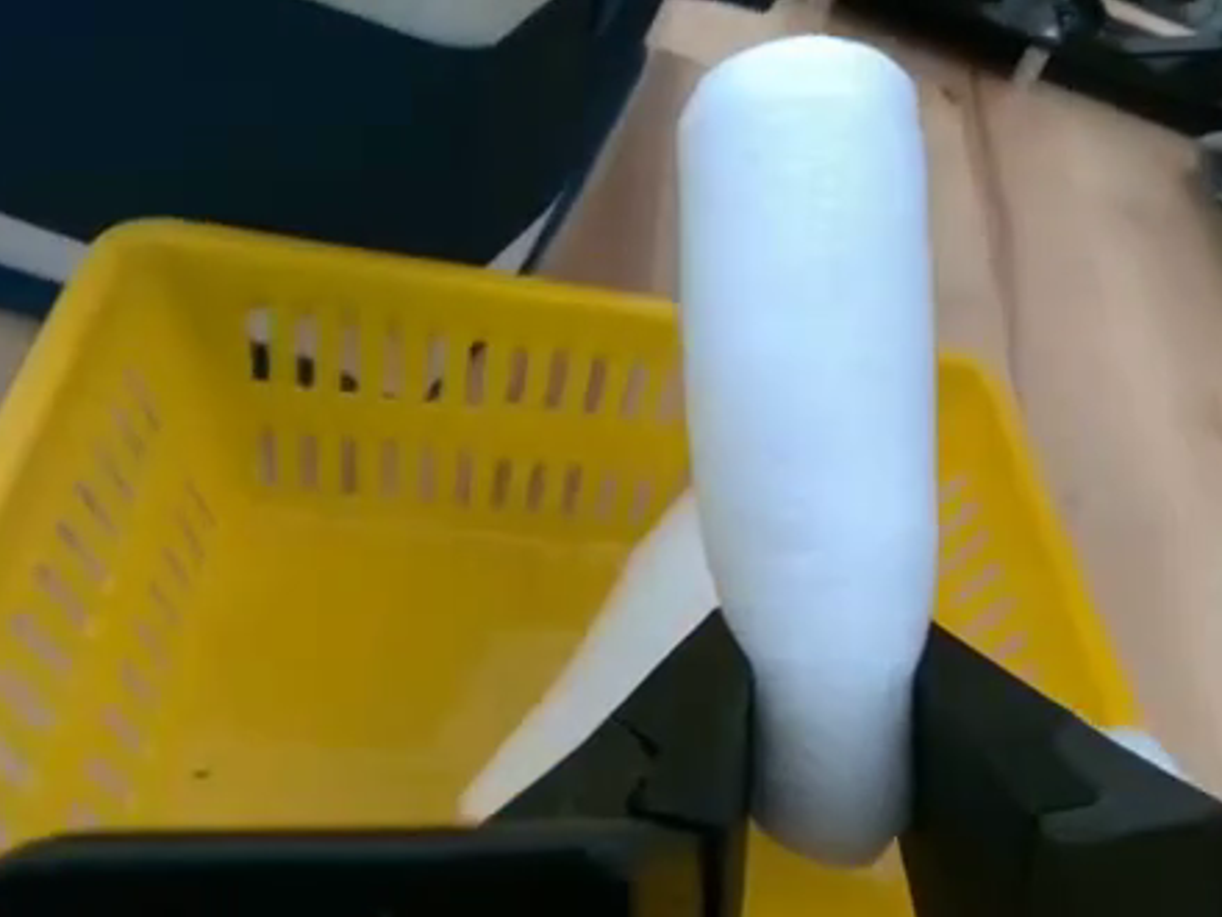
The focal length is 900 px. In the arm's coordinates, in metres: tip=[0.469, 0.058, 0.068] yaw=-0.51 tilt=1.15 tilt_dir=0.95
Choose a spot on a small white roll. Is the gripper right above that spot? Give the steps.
Small white roll: at (806, 273)
Spot straight below the gripper: (807, 656)
Gap right in the picture ≈ -0.013 m
Gap up in the picture ≈ 0.010 m
Picture right, in the arm's axes = (cos(yaw), sin(yaw)) = (cos(-0.51), sin(-0.51)) = (0.873, -0.488)
Picture up, in the arm's axes = (-sin(yaw), cos(yaw)) = (0.488, 0.873)
Move = gap right · picture right + gap up · picture up = -0.013 · (0.873, -0.488) + 0.010 · (0.488, 0.873) = (-0.006, 0.015) m
Goal = tip + move = (0.469, 0.058) + (-0.006, 0.015) = (0.463, 0.073) m
Distance to move = √((-0.006)² + 0.015²) = 0.016 m
Lined up (within 0.02 m)? 0.016 < 0.02, so yes
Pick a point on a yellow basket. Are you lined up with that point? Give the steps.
Yellow basket: at (323, 476)
Spot straight below the gripper: (807, 656)
Gap right in the picture ≈ -0.077 m
Gap up in the picture ≈ 0.058 m
Picture right, in the arm's axes = (cos(yaw), sin(yaw)) = (cos(-0.51), sin(-0.51)) = (0.873, -0.488)
Picture up, in the arm's axes = (-sin(yaw), cos(yaw)) = (0.488, 0.873)
Move = gap right · picture right + gap up · picture up = -0.077 · (0.873, -0.488) + 0.058 · (0.488, 0.873) = (-0.039, 0.088) m
Goal = tip + move = (0.469, 0.058) + (-0.039, 0.088) = (0.430, 0.146) m
Distance to move = √((-0.039)² + 0.088²) = 0.096 m
Lined up (within 0.02 m)? 0.096 ≥ 0.02, so no
